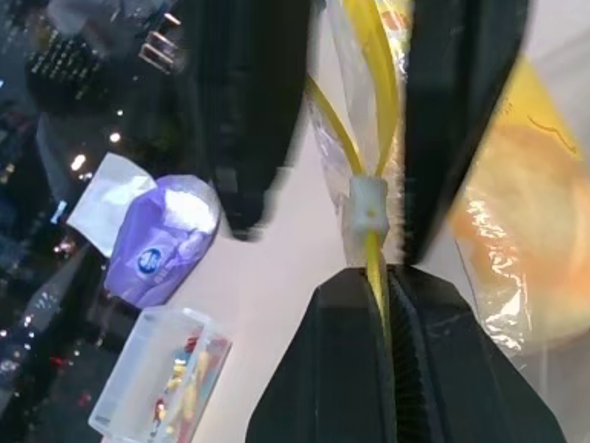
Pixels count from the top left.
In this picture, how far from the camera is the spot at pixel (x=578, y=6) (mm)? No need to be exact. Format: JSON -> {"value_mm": 281}
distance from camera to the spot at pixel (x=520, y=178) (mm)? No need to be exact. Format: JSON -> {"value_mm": 166}
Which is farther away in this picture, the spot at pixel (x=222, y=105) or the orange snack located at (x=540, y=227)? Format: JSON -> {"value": "orange snack located at (x=540, y=227)"}
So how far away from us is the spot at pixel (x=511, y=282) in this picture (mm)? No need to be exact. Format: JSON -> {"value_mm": 155}
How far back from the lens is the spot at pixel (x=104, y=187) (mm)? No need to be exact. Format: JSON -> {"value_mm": 619}
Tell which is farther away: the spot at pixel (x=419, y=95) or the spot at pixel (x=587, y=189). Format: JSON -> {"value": "spot at pixel (x=587, y=189)"}
